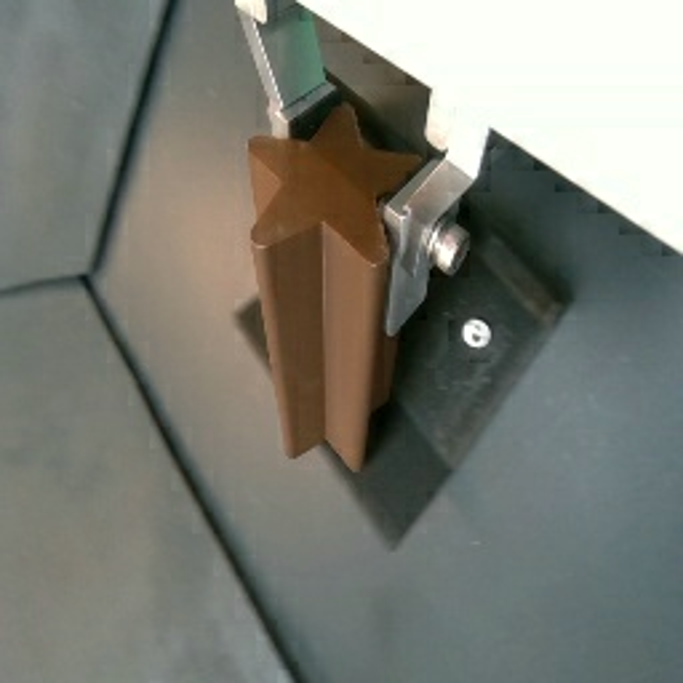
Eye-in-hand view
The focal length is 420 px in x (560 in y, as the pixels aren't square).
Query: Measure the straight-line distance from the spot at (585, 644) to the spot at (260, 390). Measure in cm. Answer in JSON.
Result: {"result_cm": 19.3}
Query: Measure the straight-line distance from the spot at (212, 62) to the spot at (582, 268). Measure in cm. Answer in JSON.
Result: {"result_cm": 23.8}
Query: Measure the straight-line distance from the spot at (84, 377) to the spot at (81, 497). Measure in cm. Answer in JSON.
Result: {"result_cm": 7.4}
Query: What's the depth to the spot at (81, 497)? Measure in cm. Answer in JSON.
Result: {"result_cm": 29.3}
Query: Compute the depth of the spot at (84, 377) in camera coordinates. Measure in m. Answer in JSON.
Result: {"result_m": 0.329}
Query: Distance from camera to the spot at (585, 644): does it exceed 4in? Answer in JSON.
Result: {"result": true}
